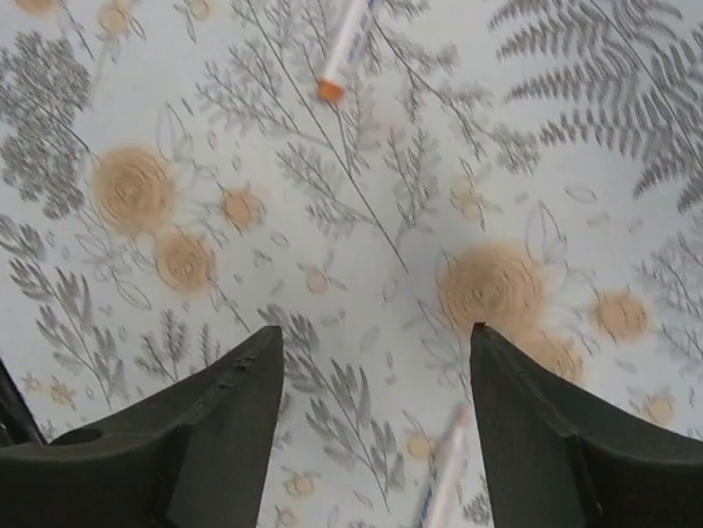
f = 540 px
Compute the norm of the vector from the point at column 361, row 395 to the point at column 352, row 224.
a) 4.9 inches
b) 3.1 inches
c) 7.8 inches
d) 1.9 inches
b

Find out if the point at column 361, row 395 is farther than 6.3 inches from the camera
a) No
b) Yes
b

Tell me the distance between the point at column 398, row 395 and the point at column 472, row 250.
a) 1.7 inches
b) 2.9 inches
b

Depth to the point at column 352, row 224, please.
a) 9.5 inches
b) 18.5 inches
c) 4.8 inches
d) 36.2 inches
a

